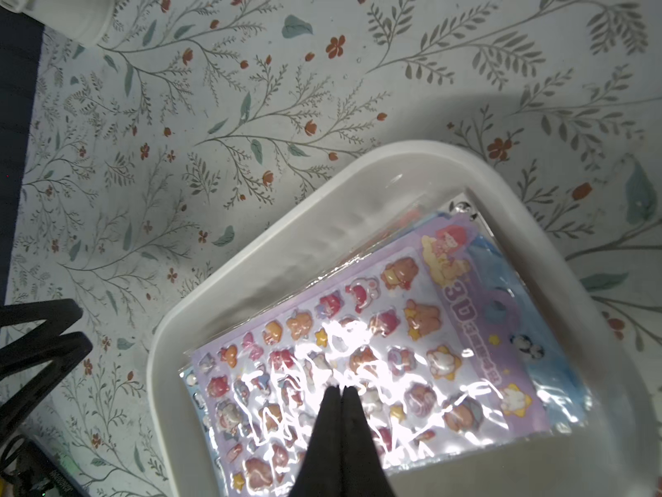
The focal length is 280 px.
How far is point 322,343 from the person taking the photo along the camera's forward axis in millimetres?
159

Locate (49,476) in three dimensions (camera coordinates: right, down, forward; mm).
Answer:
(-342, 260, 361)

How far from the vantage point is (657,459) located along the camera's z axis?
13.0 centimetres

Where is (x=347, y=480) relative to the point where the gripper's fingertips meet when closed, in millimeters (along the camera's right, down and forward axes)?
(-2, -4, -37)

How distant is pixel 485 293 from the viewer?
0.125m

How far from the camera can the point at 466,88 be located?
0.172 meters

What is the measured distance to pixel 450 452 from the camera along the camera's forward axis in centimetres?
13.1

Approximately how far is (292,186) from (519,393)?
0.626 feet

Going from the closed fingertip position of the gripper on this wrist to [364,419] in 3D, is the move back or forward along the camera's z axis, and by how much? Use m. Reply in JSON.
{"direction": "back", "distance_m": 0.020}

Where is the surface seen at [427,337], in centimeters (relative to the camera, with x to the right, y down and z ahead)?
(4.7, 4.1, 13.5)

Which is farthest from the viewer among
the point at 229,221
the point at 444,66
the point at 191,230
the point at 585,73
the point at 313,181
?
the point at 191,230

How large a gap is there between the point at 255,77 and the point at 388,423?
267 mm

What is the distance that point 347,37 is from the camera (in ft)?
0.691

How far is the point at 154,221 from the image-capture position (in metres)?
0.304

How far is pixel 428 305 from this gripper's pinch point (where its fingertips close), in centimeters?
6.2

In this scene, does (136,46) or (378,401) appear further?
(136,46)

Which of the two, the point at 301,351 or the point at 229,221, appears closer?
the point at 301,351

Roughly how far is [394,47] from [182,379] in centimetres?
26.7

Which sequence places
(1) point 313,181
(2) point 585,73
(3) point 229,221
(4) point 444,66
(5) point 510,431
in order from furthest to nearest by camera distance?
(3) point 229,221, (1) point 313,181, (4) point 444,66, (2) point 585,73, (5) point 510,431

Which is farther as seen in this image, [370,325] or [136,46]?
[136,46]

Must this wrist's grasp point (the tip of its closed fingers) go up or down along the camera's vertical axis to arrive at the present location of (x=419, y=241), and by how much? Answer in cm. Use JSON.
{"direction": "up", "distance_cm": 5.2}

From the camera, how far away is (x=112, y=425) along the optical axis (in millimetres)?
321

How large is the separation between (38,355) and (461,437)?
22.5cm

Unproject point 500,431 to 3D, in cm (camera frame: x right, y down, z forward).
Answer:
(7.6, 7.6, 12.2)

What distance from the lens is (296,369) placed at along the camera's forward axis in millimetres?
166

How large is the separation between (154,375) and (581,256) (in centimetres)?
27.2

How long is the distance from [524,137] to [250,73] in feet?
0.742
